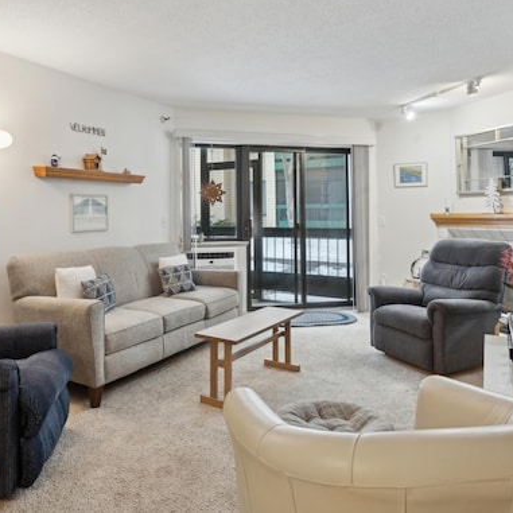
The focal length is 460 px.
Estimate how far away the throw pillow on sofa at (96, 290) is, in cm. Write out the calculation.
Opposite edges: (105, 274), (105, 311)
Physical span ≈ 29.1 cm
Span in the image = 311 − 274 = 37 px
Distance = focal length × physical span / span in the image = 460 × 29.1 / 37 = 361.8 cm
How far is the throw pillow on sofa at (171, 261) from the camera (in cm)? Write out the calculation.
Opposite edges: (157, 263), (187, 258)
Physical span ≈ 29.5 cm
Span in the image = √((187 − 157)² + (263 − 258)²) = 30 px
Distance = focal length × physical span / span in the image = 460 × 29.5 / 30 = 452.3 cm
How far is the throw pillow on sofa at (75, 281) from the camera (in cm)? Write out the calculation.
Opposite edges: (54, 277), (97, 277)
Physical span ≈ 31.8 cm
Span in the image = 97 − 54 = 43 px
Distance = focal length × physical span / span in the image = 460 × 31.8 / 43 = 340.2 cm
